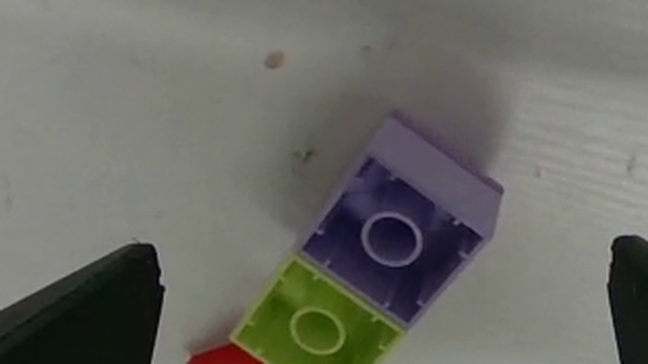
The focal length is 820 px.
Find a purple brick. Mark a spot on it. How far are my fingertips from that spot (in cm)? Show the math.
Where the fingertips would meet: pixel (383, 256), depth ≈ 14.9 cm
Purple brick: pixel (410, 216), depth ≈ 17.2 cm
Ahead = object depth − fingertip depth = 17.2 − 14.9 = 2.3 cm
Right of the fingertips ≈ 0.5 cm
Down from the fingertips ≈ -0.6 cm
Distance = √(ahead² + right² + down²) = √(2.3² + 0.5² + (-0.6)²) = 2.4 cm
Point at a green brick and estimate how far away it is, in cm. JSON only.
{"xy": [309, 329], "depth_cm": 19.1}
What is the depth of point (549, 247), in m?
0.213
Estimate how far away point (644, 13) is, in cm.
18.5
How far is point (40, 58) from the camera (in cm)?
22.2
